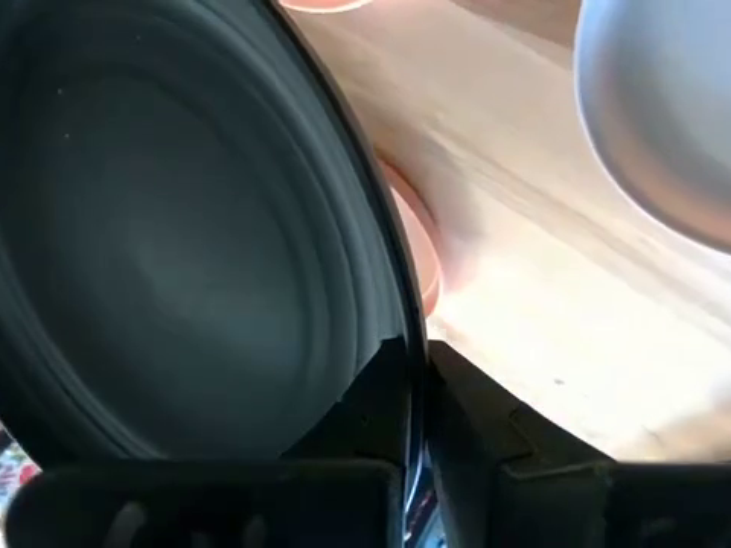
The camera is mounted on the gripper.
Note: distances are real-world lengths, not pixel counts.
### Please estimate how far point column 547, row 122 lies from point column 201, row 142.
~18.7 cm

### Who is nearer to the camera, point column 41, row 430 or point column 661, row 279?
Point column 41, row 430.

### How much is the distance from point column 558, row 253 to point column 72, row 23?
Approximately 26.6 cm.

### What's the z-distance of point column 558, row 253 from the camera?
It's 30.2 cm away.

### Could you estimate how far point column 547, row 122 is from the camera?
Its depth is about 25.2 cm.

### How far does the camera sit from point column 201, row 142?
I'd say 13.3 cm.

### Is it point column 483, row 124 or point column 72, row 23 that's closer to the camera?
Closer: point column 72, row 23

